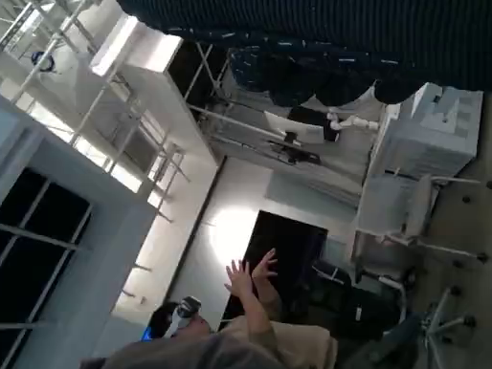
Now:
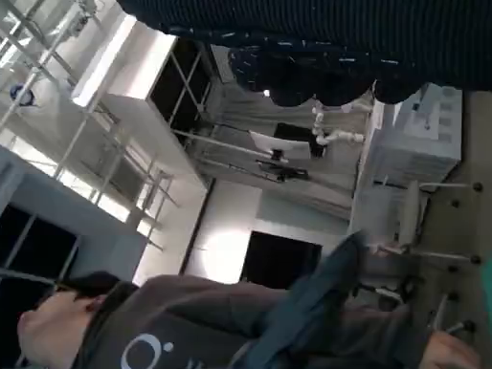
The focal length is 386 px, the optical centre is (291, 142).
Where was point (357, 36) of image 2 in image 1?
on the gripper
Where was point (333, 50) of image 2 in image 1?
on the gripper
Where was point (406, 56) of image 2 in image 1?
on the gripper
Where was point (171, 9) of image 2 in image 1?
on the gripper
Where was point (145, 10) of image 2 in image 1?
on the gripper
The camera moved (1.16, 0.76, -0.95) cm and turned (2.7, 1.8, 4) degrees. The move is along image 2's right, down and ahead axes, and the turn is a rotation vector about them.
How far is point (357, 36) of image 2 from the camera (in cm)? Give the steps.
Same point in image 1: it moves with the camera, so can't triangulate
Estimated depth ≈ 8.0 cm
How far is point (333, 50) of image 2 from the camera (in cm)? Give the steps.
Same point in image 1: it moves with the camera, so can't triangulate
Estimated depth ≈ 8.3 cm
